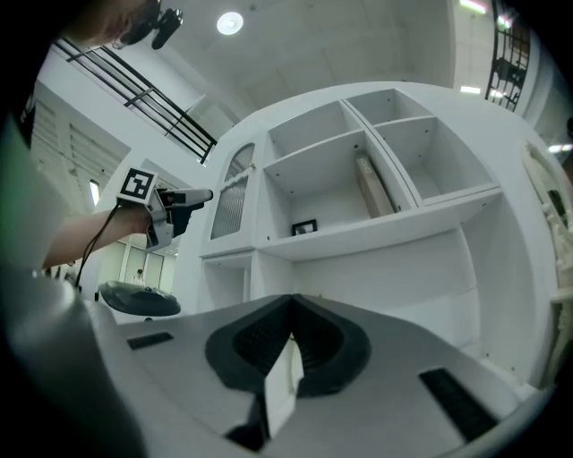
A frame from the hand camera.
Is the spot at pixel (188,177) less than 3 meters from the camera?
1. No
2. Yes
2. Yes
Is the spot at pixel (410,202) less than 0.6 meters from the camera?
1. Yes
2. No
1. Yes
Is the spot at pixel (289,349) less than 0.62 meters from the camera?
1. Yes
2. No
1. Yes
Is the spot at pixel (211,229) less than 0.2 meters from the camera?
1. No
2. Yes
1. No
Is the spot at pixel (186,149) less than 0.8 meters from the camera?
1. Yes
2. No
2. No
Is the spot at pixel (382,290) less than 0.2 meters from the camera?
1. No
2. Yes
1. No
